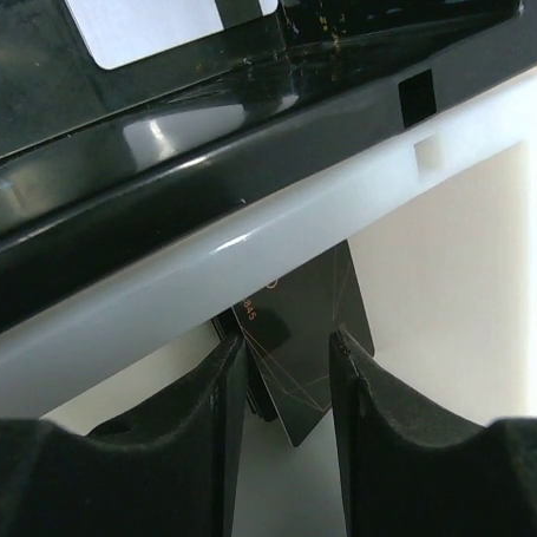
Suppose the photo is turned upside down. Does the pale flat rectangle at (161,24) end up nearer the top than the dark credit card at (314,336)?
no
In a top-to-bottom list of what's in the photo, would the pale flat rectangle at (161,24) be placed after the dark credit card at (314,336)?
no
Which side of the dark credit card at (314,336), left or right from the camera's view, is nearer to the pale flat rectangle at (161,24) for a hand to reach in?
left
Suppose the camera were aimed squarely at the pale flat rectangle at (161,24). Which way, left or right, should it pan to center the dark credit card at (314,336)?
right
